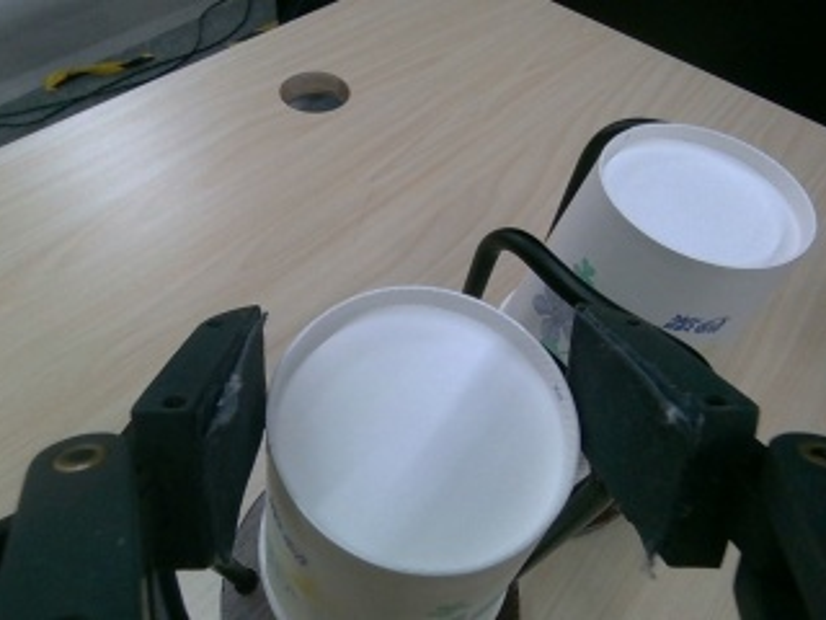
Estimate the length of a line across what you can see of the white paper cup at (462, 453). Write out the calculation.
True size ≈ 4.6 cm
Endpoints: (269, 453), (576, 453)
Apparent size = 576 - 269 = 307 px
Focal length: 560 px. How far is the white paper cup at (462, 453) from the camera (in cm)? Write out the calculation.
Depth = focal length * true size / apparent size = 560 * 4.6 / 307 = 8.4 cm
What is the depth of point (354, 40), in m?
0.44
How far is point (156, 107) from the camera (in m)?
0.37
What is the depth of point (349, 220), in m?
0.32
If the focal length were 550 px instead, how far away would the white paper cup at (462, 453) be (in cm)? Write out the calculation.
Depth = focal length * true size / apparent size = 550 * 4.6 / 307 = 8.2 cm
